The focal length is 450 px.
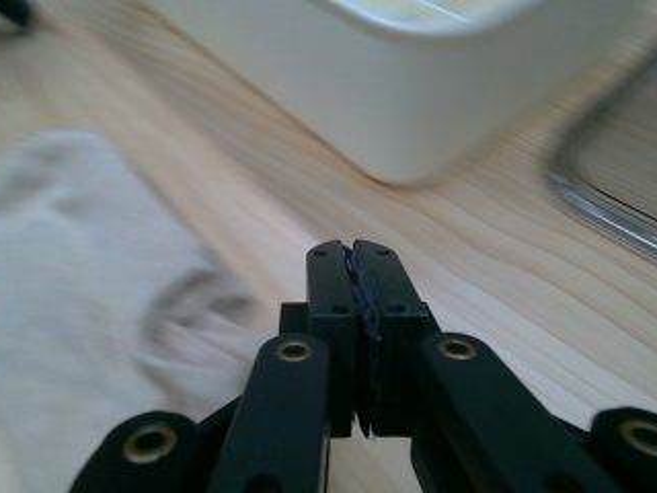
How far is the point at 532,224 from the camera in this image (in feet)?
0.618

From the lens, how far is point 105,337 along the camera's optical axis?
161 millimetres

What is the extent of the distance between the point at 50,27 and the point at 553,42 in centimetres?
31.8

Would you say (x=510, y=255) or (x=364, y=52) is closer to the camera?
(x=364, y=52)

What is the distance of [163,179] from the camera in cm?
20.9

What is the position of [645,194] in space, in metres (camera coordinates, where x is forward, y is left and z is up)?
(0.195, -0.135, 0.022)

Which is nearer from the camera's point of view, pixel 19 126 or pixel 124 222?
pixel 124 222

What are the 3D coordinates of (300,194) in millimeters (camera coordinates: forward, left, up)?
(202, 13, 24)

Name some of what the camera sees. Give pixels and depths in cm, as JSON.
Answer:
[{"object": "white box wall", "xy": [409, 83], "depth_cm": 15.1}, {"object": "sock", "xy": [68, 298], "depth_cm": 17.1}]

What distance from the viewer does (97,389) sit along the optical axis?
0.489 ft

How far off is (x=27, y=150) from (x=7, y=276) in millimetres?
81

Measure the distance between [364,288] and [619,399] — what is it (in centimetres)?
11.4

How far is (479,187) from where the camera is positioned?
0.201 metres

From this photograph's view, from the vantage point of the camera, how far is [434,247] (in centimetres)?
18.3

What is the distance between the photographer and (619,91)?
238mm

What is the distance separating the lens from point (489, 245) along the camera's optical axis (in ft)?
0.600

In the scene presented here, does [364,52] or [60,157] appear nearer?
[364,52]

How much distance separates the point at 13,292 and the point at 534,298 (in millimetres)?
203
